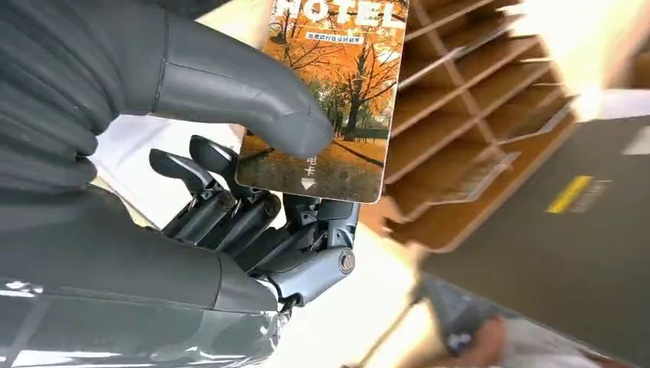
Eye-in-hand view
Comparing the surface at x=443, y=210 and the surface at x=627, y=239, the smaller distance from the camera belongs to the surface at x=443, y=210.
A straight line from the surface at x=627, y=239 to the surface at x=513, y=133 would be 168 mm long.
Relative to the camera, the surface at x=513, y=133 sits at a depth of 260 mm.
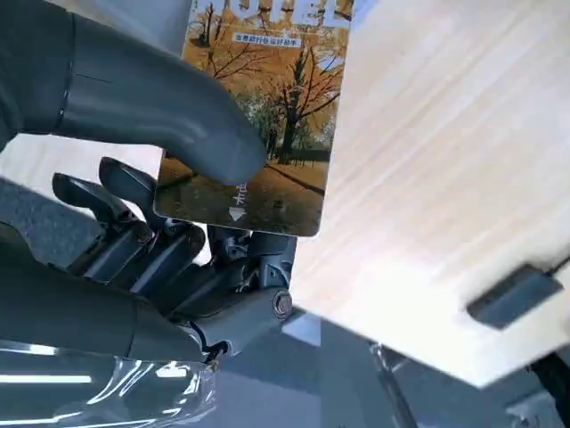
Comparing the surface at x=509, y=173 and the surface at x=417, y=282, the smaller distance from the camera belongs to the surface at x=509, y=173.
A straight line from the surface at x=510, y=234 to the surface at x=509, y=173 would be 70 mm long.
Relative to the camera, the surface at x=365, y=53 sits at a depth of 188 mm.
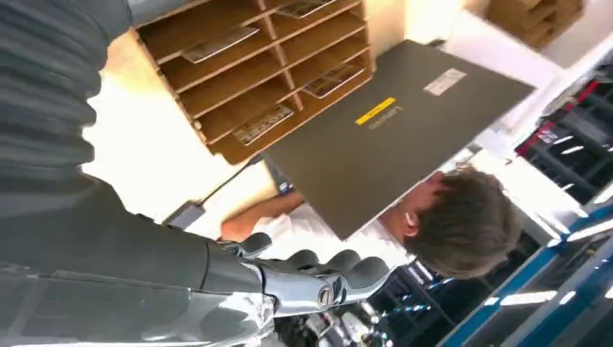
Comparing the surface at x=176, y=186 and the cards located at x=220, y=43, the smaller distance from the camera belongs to the cards located at x=220, y=43.
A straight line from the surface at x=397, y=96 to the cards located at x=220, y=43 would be 339 mm long.
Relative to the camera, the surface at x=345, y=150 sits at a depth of 460 mm.
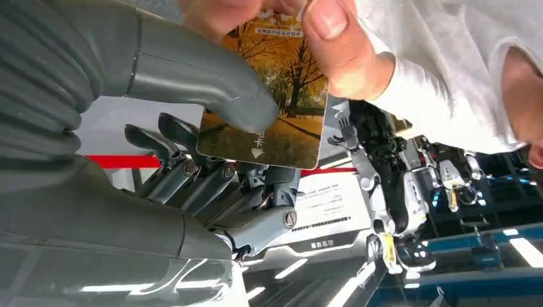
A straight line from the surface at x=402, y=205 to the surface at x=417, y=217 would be 148 mm long.
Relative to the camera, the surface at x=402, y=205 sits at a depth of 1723 mm.
